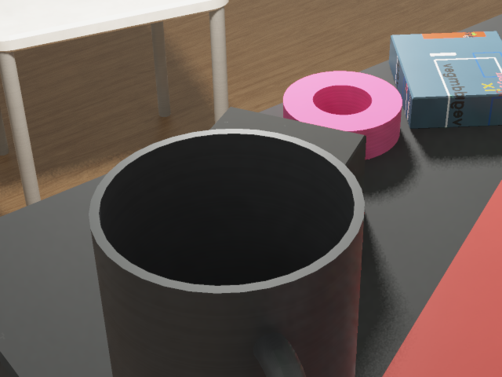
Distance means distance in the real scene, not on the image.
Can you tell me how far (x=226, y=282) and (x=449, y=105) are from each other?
21.8 centimetres

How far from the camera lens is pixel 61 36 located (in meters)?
1.618

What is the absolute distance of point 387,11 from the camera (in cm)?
268.7

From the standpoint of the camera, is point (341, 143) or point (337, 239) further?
point (341, 143)

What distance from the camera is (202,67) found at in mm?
2444

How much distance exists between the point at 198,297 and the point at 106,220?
2.15 inches

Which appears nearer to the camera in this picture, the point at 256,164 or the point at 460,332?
the point at 256,164

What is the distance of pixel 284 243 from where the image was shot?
34.1 centimetres

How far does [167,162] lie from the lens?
31.9 centimetres

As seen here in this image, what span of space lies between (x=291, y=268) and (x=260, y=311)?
0.282 feet

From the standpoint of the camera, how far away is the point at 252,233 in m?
0.344

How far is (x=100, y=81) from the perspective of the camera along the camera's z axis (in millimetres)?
2400

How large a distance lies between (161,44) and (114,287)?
1910 mm

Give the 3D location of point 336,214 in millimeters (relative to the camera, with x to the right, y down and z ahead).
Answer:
(28, 8, 312)

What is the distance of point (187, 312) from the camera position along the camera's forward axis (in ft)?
0.858

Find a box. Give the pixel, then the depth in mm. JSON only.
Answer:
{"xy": [449, 78], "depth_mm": 536}

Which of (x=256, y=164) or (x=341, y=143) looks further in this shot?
(x=341, y=143)

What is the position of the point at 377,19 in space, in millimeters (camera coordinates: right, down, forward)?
(347, -462, 2648)
